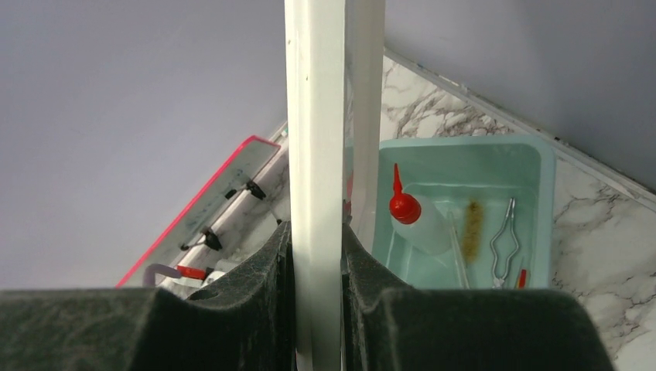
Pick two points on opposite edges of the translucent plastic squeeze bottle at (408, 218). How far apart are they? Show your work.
Physical size ≈ 5.9 cm
Endpoints: (395, 231), (429, 199)
Size in pixels = √((429 - 395)² + (231 - 199)²) = 47 px
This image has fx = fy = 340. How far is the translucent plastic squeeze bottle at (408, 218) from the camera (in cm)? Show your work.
Distance = focal length · physical size / size in pixels = 340 · 5.9 / 47 = 42.7 cm
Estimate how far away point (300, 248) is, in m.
0.10
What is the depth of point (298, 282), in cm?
8.2
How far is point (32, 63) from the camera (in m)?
0.51
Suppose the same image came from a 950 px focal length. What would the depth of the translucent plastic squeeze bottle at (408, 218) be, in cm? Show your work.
Distance = focal length · physical size / size in pixels = 950 · 5.9 / 47 = 119.3 cm
